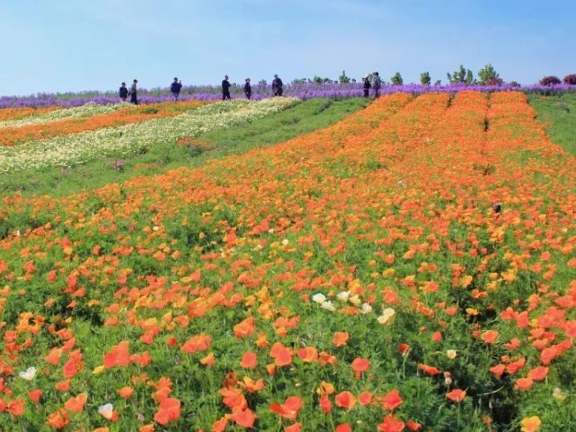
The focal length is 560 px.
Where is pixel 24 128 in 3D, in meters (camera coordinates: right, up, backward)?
(-12.87, 4.30, -26.83)

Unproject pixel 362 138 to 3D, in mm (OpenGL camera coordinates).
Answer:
(2316, 2416, -17520)

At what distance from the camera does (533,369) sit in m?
3.55

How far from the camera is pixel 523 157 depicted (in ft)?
41.4

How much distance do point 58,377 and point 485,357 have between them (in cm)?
308

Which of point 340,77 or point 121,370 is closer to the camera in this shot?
point 121,370

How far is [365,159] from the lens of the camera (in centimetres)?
1330

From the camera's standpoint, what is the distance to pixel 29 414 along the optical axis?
3.44 m

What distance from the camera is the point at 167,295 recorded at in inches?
193

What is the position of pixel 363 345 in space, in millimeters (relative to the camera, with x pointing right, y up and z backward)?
(503, -868, -3791)

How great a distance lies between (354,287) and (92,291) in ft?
9.82

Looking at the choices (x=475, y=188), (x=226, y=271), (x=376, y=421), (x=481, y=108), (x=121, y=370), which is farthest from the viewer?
(x=481, y=108)

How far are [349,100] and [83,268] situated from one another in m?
30.2

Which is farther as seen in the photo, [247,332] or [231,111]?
[231,111]

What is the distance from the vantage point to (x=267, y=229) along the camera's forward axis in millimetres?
7483

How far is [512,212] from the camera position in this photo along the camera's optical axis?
299 inches

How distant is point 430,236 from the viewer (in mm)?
6240

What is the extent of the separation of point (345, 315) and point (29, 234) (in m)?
6.27

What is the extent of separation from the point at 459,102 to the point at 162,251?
26.4 metres

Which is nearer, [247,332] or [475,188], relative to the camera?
[247,332]

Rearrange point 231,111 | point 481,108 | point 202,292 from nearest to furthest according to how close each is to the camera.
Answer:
point 202,292, point 481,108, point 231,111

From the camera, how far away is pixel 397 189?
9.46m

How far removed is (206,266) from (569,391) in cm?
370
